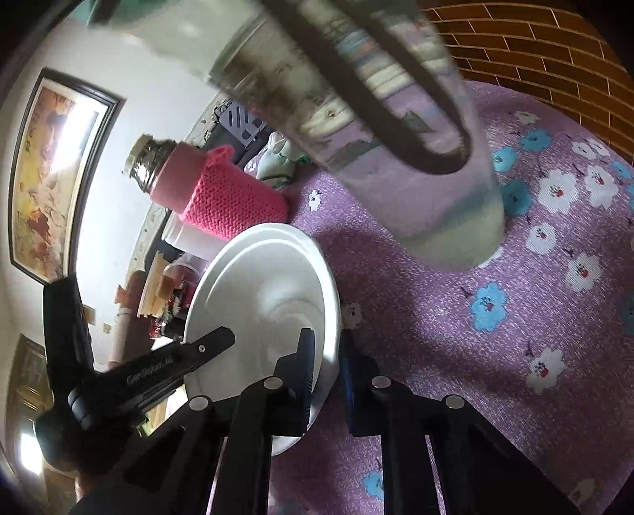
[request] How far does the camera sit from the surface at (213,121)? Measure in cm. Round it.
[reply] 115
[request] What's the distance from my viewpoint to the surface at (392,390)? Measure in cm. Round it.
[reply] 7
[request] What depth would a depth sensor at the camera report for the surface at (220,431)? Measure in cm. Round it.
[reply] 6
[request] Along the viewing direction, how far away is the surface at (188,153)? Measure in cm. Round it.
[reply] 18
[request] How far into the scene is the surface at (214,93), counting from the camera? Measure in cm. Round it.
[reply] 105
[request] Please give distance of the surface at (213,121) from the surface at (188,153). Measure in cm. Round it.
[reply] 137
[request] What distance separates the surface at (485,402) from the camera? Measure in cm. Round it.
[reply] 8
